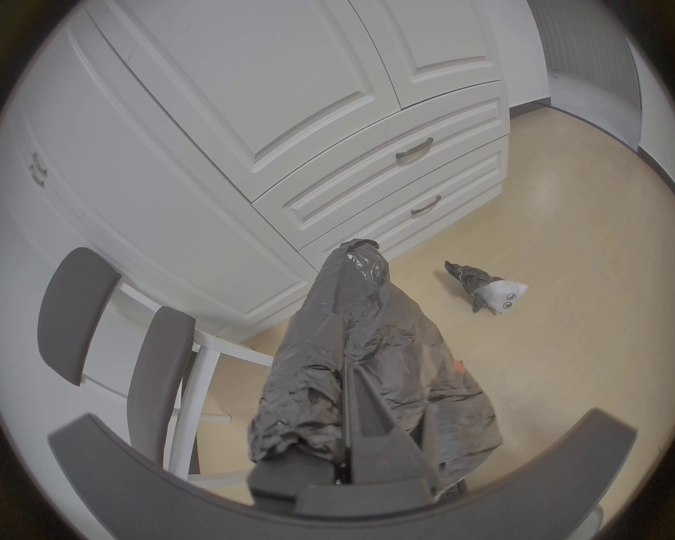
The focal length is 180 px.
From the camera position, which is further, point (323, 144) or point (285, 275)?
point (285, 275)

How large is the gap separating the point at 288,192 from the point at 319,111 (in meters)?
0.18

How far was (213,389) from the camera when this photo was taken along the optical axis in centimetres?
71.3

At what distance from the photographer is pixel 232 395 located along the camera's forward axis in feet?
2.12

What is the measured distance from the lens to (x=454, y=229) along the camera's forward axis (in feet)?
1.98

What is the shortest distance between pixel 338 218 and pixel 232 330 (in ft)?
2.12

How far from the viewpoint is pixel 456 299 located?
0.48 metres

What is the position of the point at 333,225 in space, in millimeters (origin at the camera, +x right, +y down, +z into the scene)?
(-12, -119, 485)

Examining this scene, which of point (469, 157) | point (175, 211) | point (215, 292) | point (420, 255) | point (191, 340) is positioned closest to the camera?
point (191, 340)

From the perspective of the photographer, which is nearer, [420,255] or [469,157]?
[469,157]

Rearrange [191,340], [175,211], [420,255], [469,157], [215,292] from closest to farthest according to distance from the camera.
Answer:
[191,340] → [175,211] → [469,157] → [215,292] → [420,255]

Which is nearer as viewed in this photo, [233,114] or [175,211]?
[233,114]

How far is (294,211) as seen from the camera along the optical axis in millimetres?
427

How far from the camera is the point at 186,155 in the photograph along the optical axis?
0.863ft

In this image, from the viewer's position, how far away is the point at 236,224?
404 millimetres

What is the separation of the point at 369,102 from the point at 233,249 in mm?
474

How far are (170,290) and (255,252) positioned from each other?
33.7 centimetres

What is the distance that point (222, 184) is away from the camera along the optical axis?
0.33 meters

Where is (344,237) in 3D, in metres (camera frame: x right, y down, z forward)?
(0.021, -0.092, 0.526)

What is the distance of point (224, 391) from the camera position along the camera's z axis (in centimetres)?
67.6

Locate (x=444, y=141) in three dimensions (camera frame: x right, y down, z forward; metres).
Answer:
(0.277, -0.334, 0.377)

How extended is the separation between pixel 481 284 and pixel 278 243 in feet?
1.78

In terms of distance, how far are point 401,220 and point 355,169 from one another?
0.22 m
